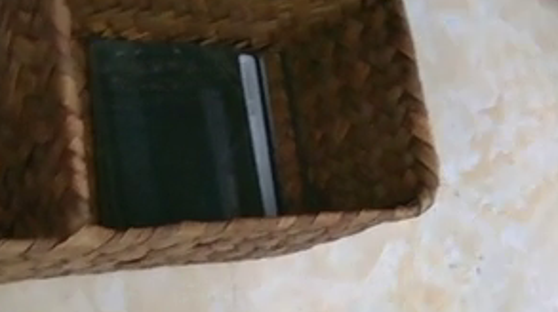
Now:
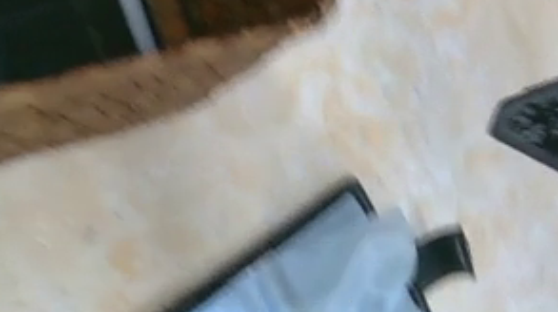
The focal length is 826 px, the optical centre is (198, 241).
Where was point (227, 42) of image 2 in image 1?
[347, 215]
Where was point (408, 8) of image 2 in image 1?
[482, 199]
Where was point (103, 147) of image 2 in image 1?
[218, 269]
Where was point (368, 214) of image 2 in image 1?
out of view
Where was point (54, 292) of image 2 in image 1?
out of view
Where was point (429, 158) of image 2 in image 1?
out of view
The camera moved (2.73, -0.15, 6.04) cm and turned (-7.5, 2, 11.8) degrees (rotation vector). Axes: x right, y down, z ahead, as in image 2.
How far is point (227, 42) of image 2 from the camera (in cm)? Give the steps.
In image 1: (347, 215)
Lens distortion: small
With the camera's turn undone = (347, 215) rotated by (7.5, -2, -11.8) degrees = (300, 79)
Disparity in x = 300 − 227 = 73 px
Pixels from centre = 300 − 198 = 102 px
Depth = (focal length × move right − pixels from centre × move ahead) / disparity = (826 × 2.73 − 102 × 6.04) / 73 = (2254.98 − 616.08) / 73 = 1638.9 / 73 = 22.5 cm
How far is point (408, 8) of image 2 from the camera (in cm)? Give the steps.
In image 1: (482, 199)
Lens distortion: small
With the camera's turn undone = (482, 199) rotated by (7.5, -2, -11.8) degrees = (430, 36)
Disparity in y = 36 − 8 = 28 px
Pixels from centre = 36 − 241 = -205 px
Depth = (focal length × move down − pixels from centre × move ahead) / disparity = (826 × (-0.15) − (-205) × 6.04) / 28 = (-123.9 − (-1238.2)) / 28 = 1114.3 / 28 = 39.8 cm
